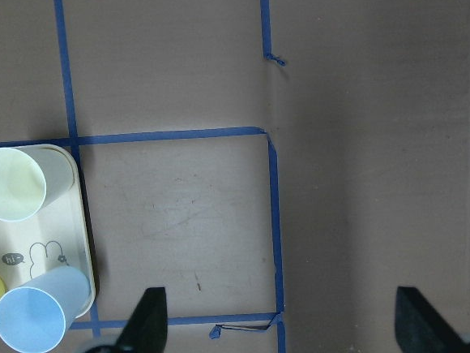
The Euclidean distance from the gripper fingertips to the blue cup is 408 mm.
